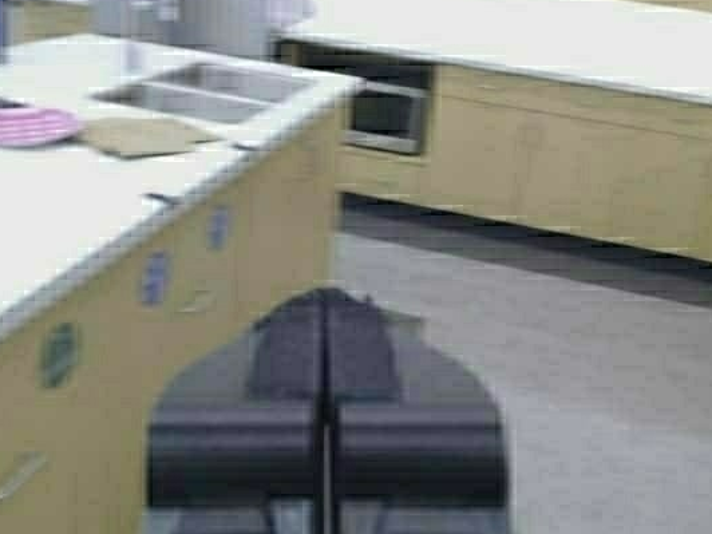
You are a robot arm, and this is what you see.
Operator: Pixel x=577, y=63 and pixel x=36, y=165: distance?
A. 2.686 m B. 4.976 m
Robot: A
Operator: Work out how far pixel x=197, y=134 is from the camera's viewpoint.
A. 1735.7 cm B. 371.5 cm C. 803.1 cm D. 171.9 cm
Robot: D
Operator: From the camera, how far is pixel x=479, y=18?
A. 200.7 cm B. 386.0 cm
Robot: B
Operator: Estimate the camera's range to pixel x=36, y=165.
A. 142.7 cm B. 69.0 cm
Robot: A
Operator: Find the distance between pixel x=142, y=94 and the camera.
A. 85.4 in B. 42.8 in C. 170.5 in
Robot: A
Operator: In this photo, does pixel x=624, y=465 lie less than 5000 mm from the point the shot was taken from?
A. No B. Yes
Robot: B
